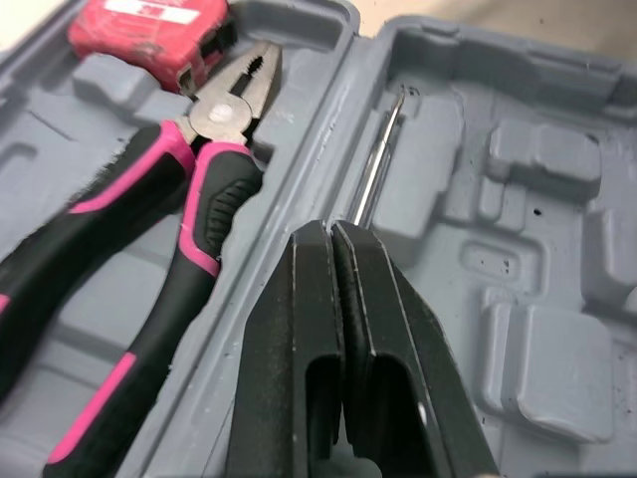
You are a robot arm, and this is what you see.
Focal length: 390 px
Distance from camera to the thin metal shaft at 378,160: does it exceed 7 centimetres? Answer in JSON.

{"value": true}

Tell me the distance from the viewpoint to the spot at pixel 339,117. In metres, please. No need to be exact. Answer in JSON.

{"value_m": 0.13}

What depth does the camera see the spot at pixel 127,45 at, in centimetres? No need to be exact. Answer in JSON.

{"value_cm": 14}

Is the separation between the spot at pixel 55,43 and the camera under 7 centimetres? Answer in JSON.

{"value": false}

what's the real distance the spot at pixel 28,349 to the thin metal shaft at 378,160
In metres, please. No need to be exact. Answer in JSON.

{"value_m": 0.12}

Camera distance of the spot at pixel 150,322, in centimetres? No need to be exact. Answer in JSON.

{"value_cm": 10}

